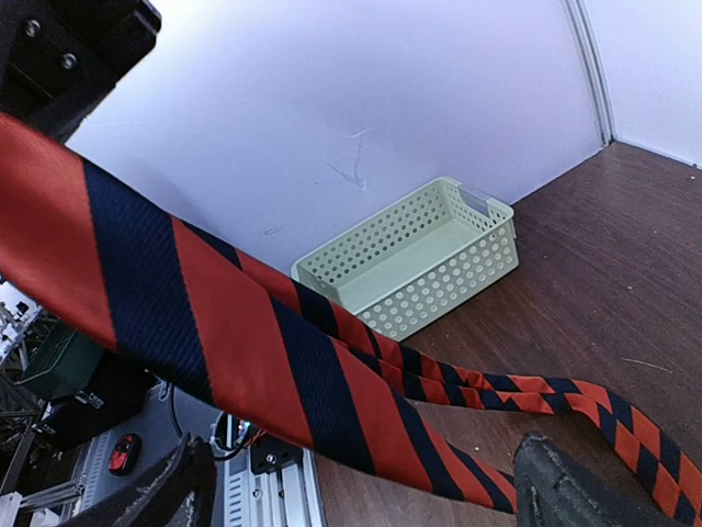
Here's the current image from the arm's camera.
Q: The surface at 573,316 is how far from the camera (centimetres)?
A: 36.6 cm
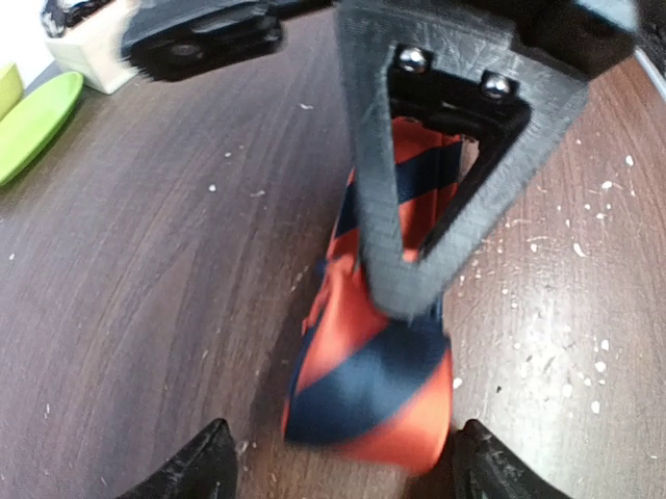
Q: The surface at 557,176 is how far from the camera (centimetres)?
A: 13.9 cm
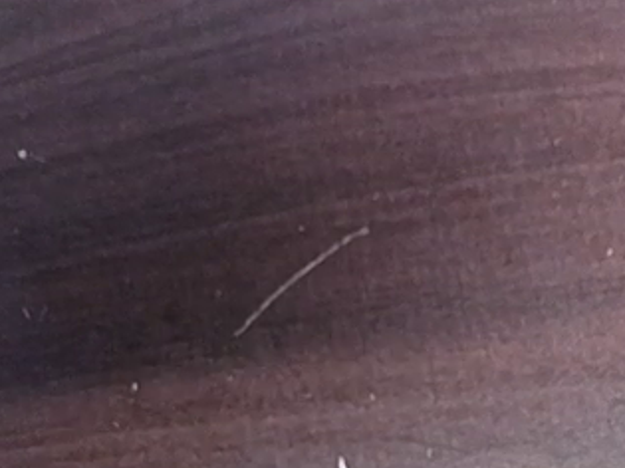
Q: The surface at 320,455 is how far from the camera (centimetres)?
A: 20.6 cm
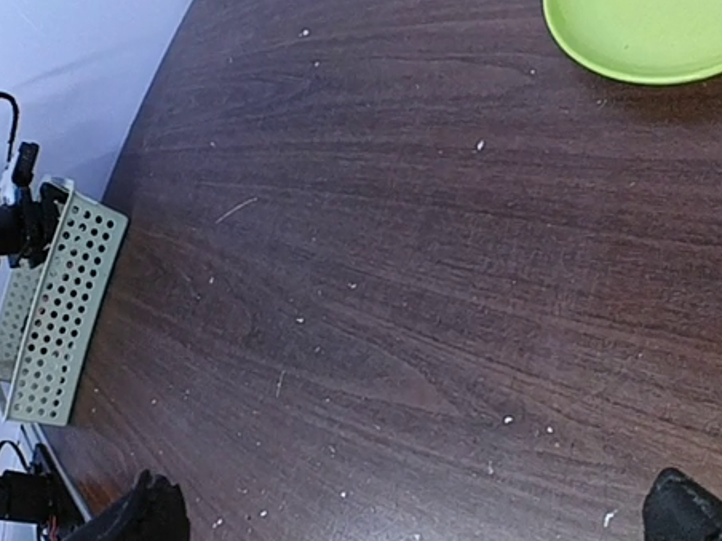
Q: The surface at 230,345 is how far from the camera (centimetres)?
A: 39.9 cm
